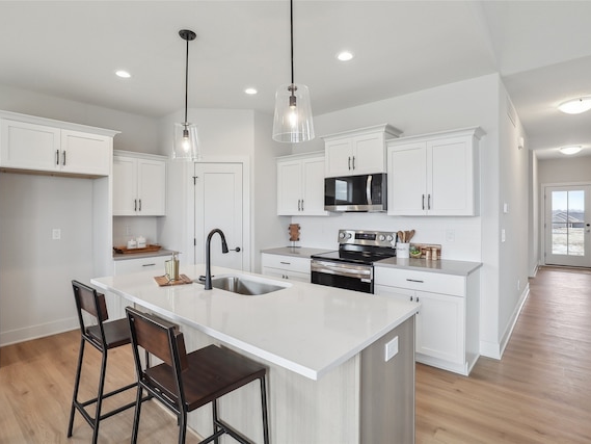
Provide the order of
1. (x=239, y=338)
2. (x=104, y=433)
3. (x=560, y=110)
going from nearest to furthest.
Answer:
(x=239, y=338) < (x=104, y=433) < (x=560, y=110)

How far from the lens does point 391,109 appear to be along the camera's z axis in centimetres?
395

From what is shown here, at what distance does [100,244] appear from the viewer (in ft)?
13.5

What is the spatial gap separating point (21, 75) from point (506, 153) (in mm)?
4878

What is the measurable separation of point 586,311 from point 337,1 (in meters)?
5.16

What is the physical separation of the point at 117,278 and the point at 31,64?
2.15 meters

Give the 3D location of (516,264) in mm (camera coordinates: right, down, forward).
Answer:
(2873, 554, 4522)

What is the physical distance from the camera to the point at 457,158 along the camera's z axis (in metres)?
3.17

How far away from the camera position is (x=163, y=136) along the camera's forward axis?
4.75m

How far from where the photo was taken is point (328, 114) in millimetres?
4549

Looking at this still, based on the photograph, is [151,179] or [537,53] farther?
[151,179]

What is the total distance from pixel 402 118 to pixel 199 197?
2576 mm

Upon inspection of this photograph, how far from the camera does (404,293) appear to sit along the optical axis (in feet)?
10.3

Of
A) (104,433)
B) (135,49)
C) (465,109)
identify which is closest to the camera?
(104,433)

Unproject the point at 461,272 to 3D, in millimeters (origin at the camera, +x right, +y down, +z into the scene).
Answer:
(1355, 415, 2842)

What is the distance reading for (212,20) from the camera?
2.43 meters

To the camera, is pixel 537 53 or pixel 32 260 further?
pixel 32 260

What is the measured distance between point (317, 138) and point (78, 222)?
10.2ft

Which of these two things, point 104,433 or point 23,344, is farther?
point 23,344

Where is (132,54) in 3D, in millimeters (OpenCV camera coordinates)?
(-1367, -1401, 2934)

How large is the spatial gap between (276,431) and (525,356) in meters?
2.75

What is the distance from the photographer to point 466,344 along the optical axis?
9.56 ft

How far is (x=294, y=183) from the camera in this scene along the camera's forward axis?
451 cm
